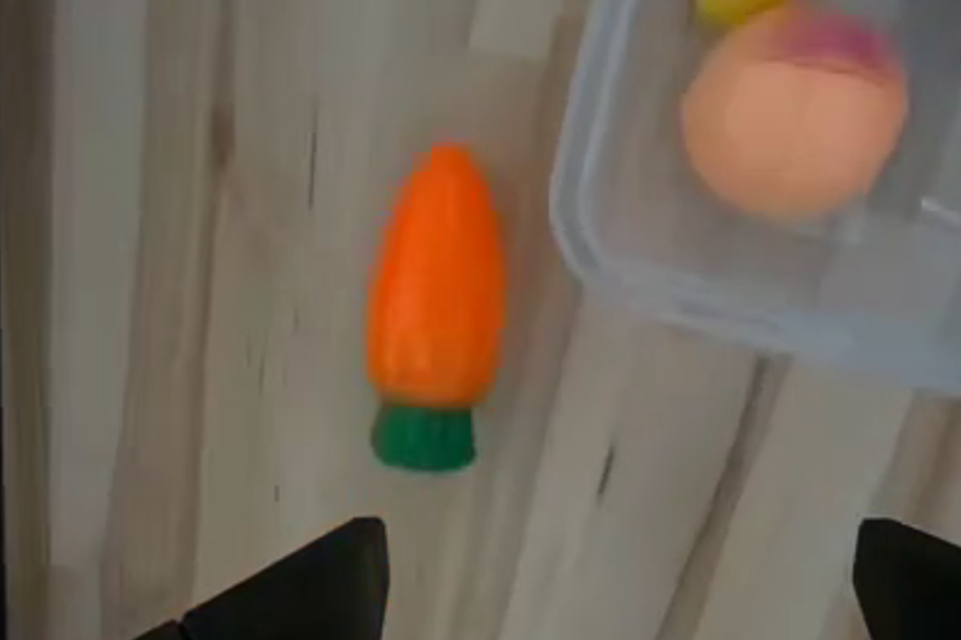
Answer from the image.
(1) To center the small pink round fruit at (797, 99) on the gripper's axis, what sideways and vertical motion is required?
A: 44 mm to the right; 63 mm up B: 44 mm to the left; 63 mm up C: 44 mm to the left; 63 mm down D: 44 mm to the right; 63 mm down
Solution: A
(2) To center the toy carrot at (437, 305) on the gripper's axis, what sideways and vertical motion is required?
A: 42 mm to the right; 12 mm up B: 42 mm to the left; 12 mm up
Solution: B
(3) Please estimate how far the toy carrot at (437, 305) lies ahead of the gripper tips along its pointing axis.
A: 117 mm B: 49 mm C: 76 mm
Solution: A
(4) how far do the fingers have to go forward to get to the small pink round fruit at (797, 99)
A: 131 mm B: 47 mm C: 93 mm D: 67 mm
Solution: C
